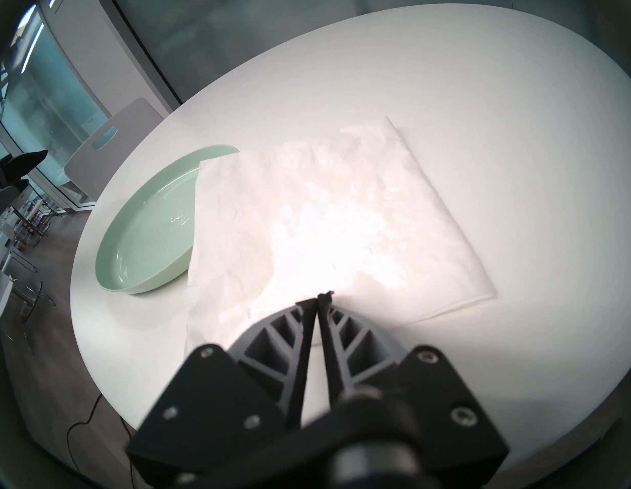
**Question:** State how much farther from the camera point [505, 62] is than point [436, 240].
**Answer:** about 96 millimeters

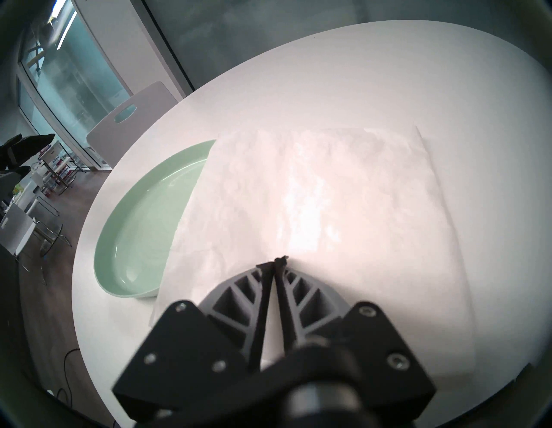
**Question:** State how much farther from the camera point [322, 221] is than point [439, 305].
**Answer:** about 48 millimeters

